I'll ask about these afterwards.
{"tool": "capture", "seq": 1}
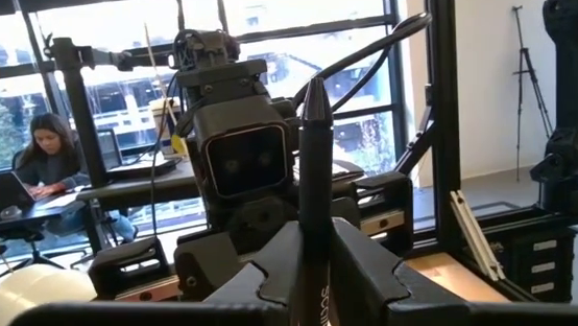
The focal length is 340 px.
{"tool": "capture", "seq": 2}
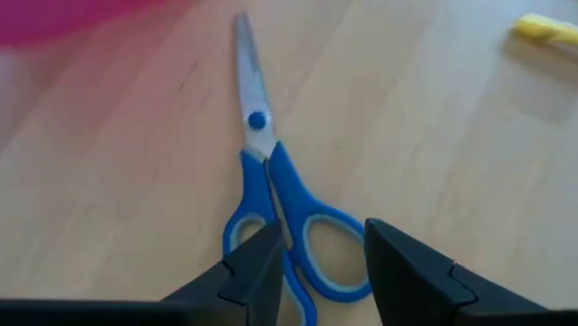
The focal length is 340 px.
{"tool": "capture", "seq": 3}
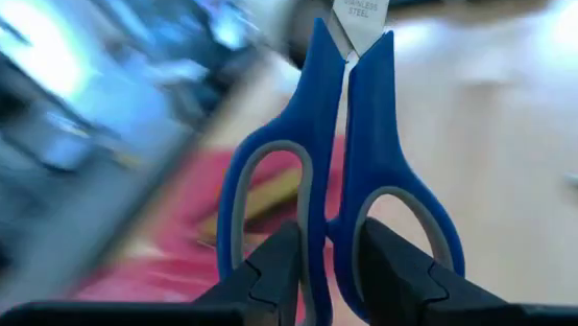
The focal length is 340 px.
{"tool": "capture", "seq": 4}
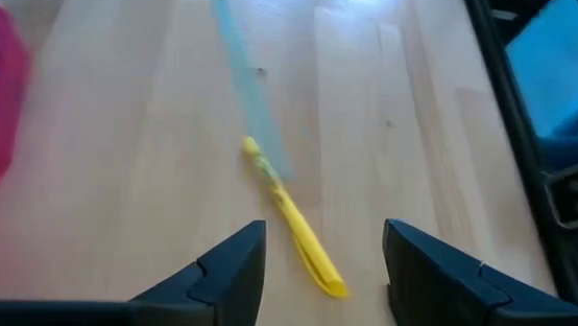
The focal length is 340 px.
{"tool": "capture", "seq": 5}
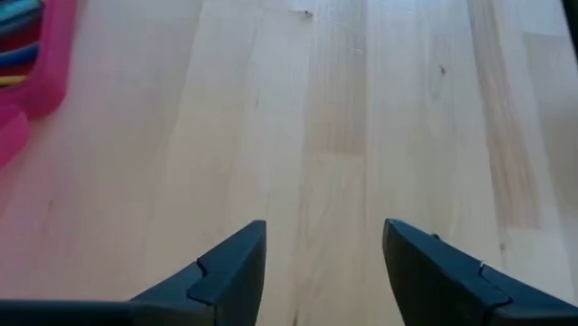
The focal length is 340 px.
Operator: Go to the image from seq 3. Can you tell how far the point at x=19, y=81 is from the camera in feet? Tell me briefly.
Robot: About 7.7 ft from the camera.
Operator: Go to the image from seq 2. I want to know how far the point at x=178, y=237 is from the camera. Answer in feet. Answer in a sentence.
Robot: It's roughly 0.6 ft from the lens.
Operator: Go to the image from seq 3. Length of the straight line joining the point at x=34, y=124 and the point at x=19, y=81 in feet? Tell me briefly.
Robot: ~1.0 ft
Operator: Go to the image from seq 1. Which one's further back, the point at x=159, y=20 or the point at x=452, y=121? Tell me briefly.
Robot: Probably the point at x=159, y=20.
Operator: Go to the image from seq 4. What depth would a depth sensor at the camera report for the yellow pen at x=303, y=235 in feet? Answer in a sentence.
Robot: The depth is 0.8 ft.
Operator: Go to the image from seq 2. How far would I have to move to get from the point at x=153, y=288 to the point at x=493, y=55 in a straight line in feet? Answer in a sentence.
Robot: I'd say 0.8 ft.
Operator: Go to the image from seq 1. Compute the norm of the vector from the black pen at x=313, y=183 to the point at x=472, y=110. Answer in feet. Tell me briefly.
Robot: Just about 11.4 ft.
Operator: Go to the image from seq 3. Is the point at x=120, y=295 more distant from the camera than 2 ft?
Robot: nope
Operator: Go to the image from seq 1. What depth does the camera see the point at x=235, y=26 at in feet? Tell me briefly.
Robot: Roughly 9.1 ft from the viewpoint.
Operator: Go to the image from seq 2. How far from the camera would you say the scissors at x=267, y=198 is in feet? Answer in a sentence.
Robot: The camera is 0.6 ft from the scissors at x=267, y=198.
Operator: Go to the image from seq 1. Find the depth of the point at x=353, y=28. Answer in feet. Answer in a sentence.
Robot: That's 9.6 ft.
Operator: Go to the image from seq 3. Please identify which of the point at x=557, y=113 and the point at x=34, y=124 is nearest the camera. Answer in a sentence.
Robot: The point at x=557, y=113 is in front.
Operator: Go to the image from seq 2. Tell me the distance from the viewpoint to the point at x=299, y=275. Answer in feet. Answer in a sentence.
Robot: The camera is 0.6 ft from the point at x=299, y=275.
